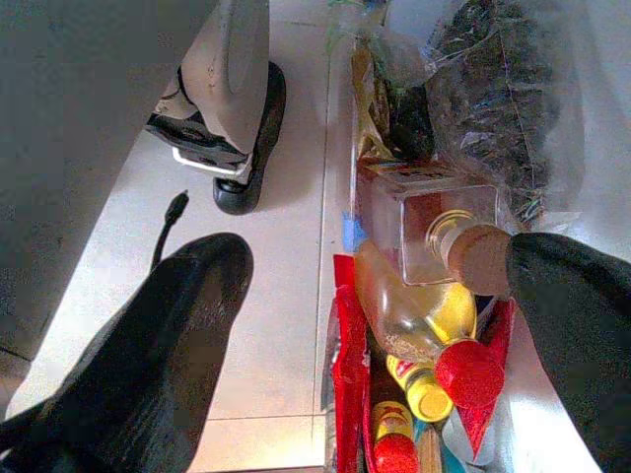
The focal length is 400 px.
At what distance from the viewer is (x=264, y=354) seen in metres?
0.673

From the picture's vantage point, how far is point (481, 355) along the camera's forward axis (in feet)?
0.664

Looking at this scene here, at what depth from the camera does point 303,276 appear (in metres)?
0.649

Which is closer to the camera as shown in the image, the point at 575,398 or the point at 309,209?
the point at 575,398

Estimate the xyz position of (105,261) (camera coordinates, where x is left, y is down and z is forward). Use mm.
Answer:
(317, 45, 603)

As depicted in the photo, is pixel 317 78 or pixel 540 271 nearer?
pixel 540 271

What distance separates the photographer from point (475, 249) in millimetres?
138

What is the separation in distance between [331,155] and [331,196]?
63 millimetres

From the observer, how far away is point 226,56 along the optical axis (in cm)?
20.5

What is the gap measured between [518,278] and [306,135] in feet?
1.750

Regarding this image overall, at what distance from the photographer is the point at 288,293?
653 millimetres

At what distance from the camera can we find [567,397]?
3.08 inches

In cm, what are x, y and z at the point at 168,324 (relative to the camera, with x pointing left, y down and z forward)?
(2.3, 1.4, 6.2)

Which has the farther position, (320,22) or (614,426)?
(320,22)

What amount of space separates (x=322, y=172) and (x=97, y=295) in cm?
39.5

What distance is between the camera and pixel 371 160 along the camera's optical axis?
12.57 inches

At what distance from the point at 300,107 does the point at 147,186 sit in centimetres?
25.2

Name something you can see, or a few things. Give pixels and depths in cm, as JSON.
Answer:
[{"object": "cork", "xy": [481, 260], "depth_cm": 13.9}, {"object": "tiled floor", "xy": [266, 324], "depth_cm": 66.3}]
